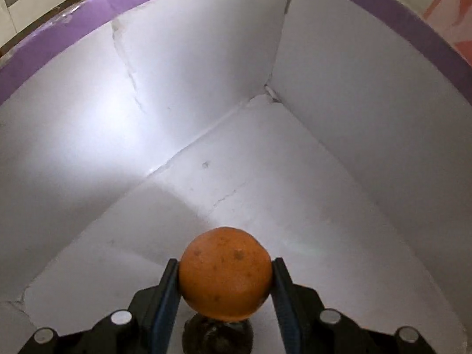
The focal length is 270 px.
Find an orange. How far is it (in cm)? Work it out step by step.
Pixel: (224, 267)
Edge pixels: (180, 262), (270, 284)
Apparent size = sqrt((270 - 180)^2 + (284 - 262)^2) = 93 px
Physical size ≈ 3.7 cm
Depth = focal length * physical size / apparent size = 270 * 3.7 / 93 = 10.7 cm
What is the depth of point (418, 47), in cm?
7.9
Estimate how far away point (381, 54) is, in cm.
9.6
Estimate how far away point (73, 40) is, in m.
0.07
